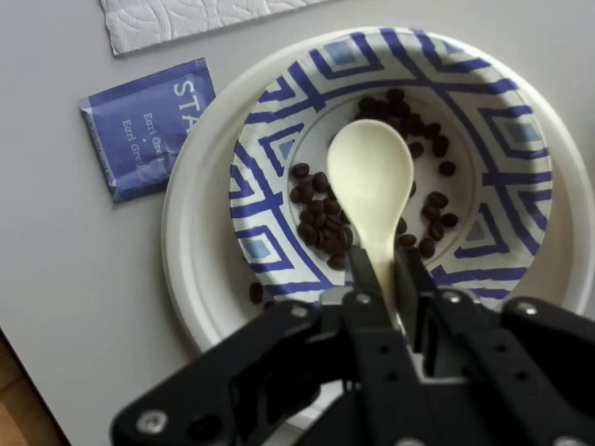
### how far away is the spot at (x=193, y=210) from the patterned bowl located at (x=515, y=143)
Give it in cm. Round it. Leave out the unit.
16

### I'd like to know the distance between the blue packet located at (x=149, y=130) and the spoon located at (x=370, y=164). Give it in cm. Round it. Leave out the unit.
13

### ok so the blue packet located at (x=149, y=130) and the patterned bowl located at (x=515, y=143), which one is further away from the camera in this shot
blue packet

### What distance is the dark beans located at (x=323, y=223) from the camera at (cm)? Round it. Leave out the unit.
25

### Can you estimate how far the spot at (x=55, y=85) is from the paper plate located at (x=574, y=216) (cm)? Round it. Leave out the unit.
29

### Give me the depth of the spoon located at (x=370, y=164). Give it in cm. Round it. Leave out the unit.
19

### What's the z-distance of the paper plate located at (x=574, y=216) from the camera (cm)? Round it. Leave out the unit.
22

